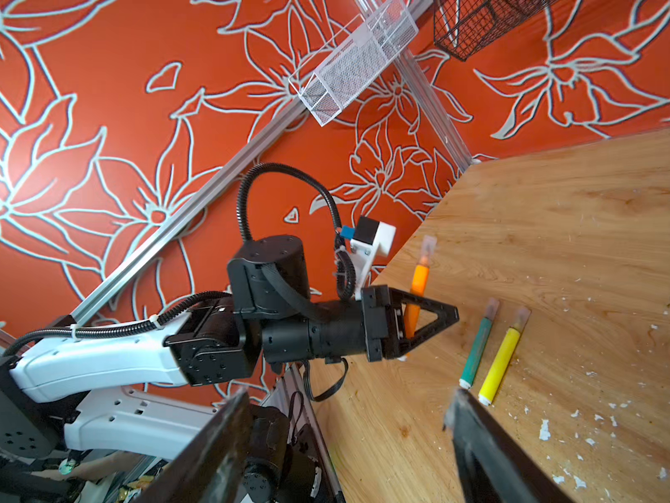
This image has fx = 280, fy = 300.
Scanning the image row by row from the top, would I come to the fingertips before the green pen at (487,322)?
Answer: no
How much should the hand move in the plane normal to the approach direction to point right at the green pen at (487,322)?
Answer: right by 20.2 cm / down by 19.2 cm
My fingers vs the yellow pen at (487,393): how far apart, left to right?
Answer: right by 16.8 cm
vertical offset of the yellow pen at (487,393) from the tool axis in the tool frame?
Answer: down by 21.8 cm
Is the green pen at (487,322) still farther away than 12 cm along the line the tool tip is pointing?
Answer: yes
